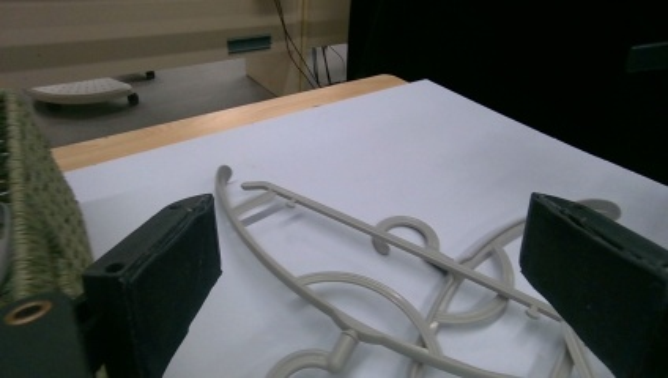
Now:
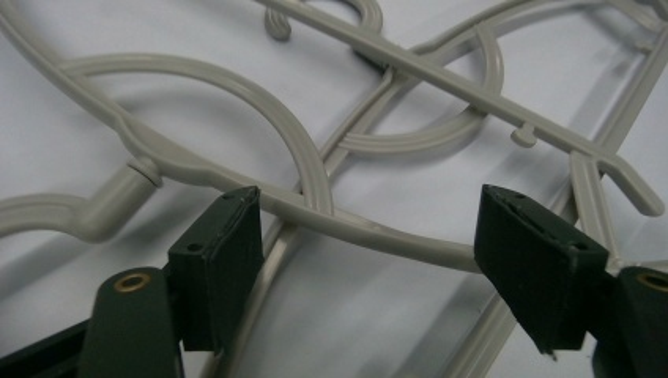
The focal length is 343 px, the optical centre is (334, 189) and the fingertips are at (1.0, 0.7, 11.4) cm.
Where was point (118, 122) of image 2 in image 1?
[334, 311]
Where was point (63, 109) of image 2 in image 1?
[283, 299]
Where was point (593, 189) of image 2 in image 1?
[577, 345]
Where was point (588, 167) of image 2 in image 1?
[571, 331]
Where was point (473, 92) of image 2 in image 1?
[499, 287]
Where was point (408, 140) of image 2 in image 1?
[468, 315]
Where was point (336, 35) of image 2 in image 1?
[415, 254]
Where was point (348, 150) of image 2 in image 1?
[438, 322]
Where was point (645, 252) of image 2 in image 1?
out of view
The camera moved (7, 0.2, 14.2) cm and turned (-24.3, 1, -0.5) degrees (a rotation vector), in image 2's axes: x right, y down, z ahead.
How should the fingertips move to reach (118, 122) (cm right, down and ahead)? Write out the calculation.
In image 1: (334, 311)
Lens distortion: small
Without the rotation = (334, 311) rotated by (24.3, -1, 0.5) degrees = (328, 161)
Shift in x = 328 - 118 = 210 px
Pixels from centre = 328 - 334 = -6 px
Depth = (focal length * move right - pixels from centre * move ahead) / shift = (343 * 7 - (-6) * 14.2) / 210 = (2401 - (-85.2)) / 210 = 2486.2 / 210 = 11.8 cm
Right of the camera = (x - centre x) * depth / focal length = (118 - 334) * 11.8 / 343 = -7.4 cm
Down from the camera = (y - centre y) * depth / focal length = (122 - 189) * 11.8 / 343 = -2.3 cm
From the fingertips = (right, down, depth) - fingertips = (-7.4, -2.3, 11.8) - (1.0, 0.7, 11.4) = (-8.4, -3.0, 0.4) cm
Would the fingertips close on that exact spot? no
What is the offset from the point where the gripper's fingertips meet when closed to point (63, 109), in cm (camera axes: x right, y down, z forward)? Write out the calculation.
In image 1: (283, 299)
Lens distortion: small
Without the rotation = (283, 299) rotated by (24.3, -1, 0.5) degrees = (279, 149)
Shift in x = 279 - 63 = 216 px
Pixels from centre = 279 - 334 = -55 px
Depth = (focal length * move right - pixels from centre * move ahead) / shift = (343 * 7 - (-55) * 14.2) / 216 = (2401 - (-781)) / 216 = 3182 / 216 = 14.7 cm
Right of the camera = (x - centre x) * depth / focal length = (63 - 334) * 14.7 / 343 = -11.6 cm
Down from the camera = (y - centre y) * depth / focal length = (109 - 189) * 14.7 / 343 = -3.4 cm
From the fingertips = (right, down, depth) - fingertips = (-11.6, -3.4, 14.7) - (1.0, 0.7, 11.4) = (-12.6, -4.1, 3.3) cm
Would the fingertips close on that exact spot? no
